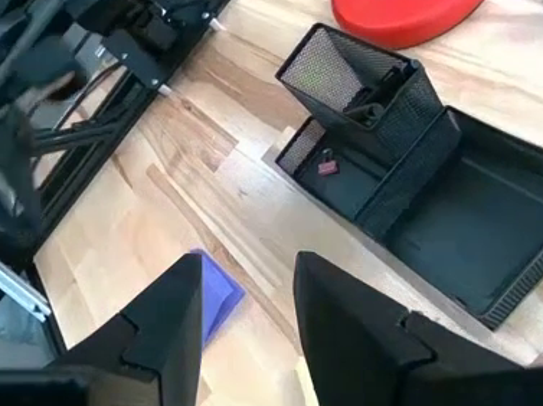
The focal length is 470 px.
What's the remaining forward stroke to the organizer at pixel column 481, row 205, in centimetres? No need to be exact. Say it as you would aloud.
twenty-one centimetres
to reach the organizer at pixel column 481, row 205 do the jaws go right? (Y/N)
Y
